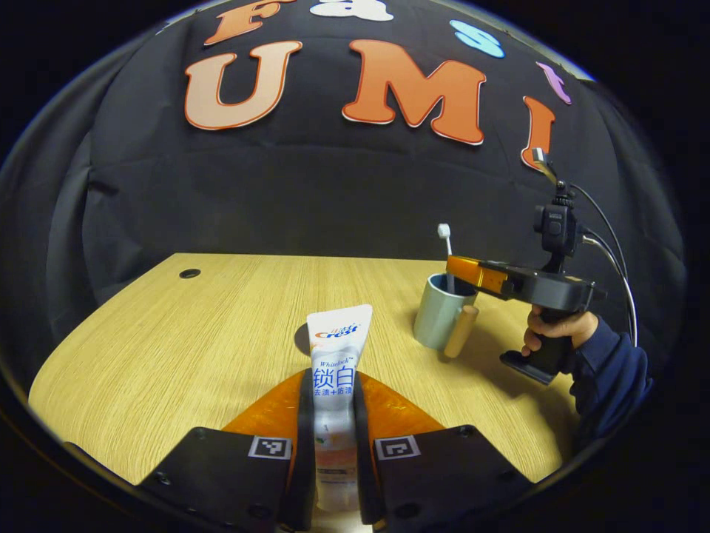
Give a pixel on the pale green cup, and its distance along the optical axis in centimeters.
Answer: [434, 318], 33.0 cm
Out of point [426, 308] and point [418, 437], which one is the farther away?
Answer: point [426, 308]
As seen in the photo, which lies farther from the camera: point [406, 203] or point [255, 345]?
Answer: point [406, 203]
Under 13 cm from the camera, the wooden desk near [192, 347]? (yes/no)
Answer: no
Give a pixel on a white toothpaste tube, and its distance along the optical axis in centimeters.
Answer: [337, 347], 13.1 cm
